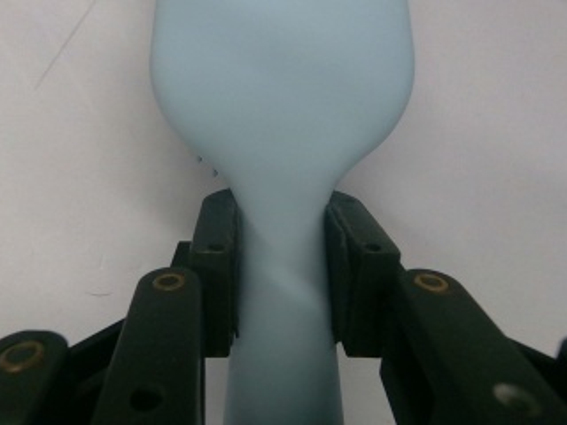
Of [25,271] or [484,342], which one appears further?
[25,271]

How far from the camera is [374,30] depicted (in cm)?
9.7

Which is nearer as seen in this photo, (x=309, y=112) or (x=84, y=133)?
(x=309, y=112)

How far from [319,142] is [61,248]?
94mm

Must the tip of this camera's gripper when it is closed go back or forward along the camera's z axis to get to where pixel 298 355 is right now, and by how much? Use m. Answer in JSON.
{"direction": "back", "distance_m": 0.026}

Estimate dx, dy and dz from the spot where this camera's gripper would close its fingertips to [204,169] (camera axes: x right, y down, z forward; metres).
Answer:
(-0.027, -0.022, 0.024)

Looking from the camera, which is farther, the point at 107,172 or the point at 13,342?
the point at 107,172

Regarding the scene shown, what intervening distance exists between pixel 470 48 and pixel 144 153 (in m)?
0.135

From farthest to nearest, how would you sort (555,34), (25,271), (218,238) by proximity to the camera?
(555,34), (25,271), (218,238)

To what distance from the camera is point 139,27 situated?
0.141m

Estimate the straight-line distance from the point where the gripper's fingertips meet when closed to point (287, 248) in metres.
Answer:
0.019

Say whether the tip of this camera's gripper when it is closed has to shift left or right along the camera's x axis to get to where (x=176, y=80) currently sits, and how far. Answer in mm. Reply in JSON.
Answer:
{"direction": "left", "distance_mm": 25}

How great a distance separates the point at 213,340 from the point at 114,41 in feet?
0.392

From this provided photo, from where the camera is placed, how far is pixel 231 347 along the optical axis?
8.3 cm

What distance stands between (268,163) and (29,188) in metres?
0.090

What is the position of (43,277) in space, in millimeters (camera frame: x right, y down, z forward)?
(-81, 22, 123)

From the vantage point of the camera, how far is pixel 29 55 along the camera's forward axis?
0.435 ft

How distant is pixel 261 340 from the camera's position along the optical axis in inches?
3.42

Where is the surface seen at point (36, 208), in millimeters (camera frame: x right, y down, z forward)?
(-86, -2, 126)

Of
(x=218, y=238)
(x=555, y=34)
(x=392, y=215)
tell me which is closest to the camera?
(x=218, y=238)

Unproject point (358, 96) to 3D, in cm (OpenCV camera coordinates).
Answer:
(1.8, -2.9, 9.7)

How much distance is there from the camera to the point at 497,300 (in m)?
0.148

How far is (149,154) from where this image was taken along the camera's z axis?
0.442 feet

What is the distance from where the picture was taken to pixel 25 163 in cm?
12.7

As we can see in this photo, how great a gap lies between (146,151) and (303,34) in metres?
0.072

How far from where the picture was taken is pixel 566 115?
163 mm

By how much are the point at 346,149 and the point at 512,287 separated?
9.5 centimetres
